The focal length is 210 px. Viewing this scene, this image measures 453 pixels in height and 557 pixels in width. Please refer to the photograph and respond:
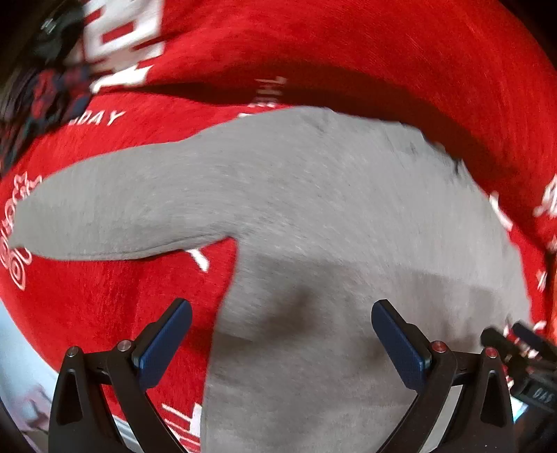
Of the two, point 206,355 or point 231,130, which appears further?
point 231,130

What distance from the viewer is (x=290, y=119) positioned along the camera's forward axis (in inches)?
8.02

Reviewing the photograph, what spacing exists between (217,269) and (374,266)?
13.0cm

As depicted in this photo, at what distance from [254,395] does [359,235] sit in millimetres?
157

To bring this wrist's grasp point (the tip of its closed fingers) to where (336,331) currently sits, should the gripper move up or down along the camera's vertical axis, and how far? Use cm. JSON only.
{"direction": "down", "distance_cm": 3.8}

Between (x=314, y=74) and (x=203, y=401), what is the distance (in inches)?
12.93

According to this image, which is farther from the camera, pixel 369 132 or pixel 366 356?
pixel 369 132

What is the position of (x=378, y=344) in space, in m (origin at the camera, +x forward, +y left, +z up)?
(0.150, -0.084, -0.090)

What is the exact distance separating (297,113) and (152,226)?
0.189 metres

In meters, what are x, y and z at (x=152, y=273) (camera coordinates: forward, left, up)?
(0.181, 0.123, -0.035)

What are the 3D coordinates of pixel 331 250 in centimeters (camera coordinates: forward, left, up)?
(16.1, -4.0, -1.0)

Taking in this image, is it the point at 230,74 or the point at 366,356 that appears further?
the point at 230,74

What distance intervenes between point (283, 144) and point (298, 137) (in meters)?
0.018

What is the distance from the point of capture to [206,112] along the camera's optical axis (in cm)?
23.7

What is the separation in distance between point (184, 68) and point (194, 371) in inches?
12.84

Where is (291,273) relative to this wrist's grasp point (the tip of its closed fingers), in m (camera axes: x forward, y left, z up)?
(0.026, -0.010, 0.008)

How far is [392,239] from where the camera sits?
0.169 meters

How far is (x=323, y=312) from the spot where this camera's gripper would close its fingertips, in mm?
47

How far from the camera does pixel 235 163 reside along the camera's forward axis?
0.619ft

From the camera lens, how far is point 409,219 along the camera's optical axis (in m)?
0.178

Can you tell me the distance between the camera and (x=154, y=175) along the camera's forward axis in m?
0.188

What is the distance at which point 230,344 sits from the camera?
0.145 metres

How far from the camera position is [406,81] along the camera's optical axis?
0.145m

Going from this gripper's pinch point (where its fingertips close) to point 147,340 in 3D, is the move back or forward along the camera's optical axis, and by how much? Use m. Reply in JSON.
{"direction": "back", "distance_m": 0.063}

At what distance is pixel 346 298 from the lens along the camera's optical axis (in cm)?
15.7
